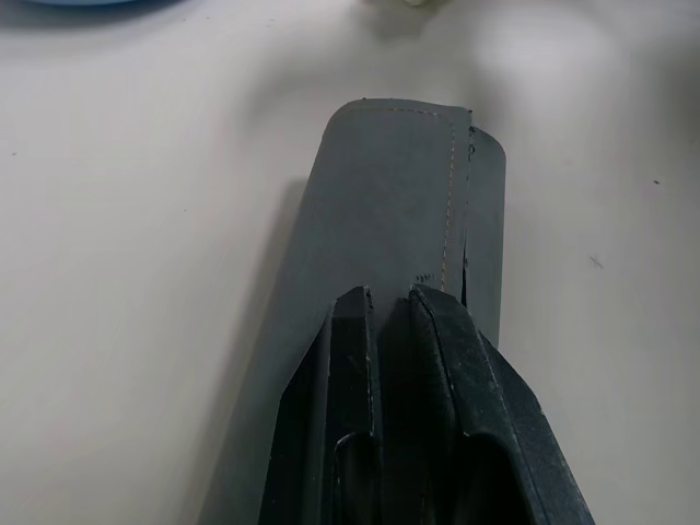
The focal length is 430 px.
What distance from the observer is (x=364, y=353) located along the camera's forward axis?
0.069m

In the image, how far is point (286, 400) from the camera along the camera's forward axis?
0.217 ft

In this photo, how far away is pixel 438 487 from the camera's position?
63 millimetres

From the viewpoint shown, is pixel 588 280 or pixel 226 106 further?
pixel 226 106

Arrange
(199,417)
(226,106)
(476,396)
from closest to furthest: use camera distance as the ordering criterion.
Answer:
(476,396) < (199,417) < (226,106)

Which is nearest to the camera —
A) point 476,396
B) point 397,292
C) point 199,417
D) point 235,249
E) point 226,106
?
point 476,396

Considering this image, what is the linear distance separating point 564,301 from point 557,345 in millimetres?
17

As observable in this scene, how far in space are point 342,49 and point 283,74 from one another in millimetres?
36

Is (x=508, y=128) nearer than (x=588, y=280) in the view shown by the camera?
No

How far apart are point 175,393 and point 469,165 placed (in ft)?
0.362

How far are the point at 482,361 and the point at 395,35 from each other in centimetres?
21.3

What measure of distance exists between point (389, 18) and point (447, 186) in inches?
6.54

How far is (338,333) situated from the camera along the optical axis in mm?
73

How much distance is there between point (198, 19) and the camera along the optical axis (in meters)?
0.242

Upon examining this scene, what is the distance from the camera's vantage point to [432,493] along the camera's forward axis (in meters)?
0.064

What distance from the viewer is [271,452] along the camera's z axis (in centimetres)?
5.9

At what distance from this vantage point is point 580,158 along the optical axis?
0.594ft

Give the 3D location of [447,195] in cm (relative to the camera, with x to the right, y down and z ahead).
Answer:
(2.6, -1.9, 11.7)

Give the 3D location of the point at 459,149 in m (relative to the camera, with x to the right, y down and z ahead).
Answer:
(0.031, -0.034, 0.127)

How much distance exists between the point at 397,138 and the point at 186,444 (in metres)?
0.107

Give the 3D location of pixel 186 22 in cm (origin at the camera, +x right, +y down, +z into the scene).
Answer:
(-9.5, -13.7, 24.1)

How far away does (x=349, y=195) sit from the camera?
119mm

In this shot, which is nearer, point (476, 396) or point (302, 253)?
point (476, 396)
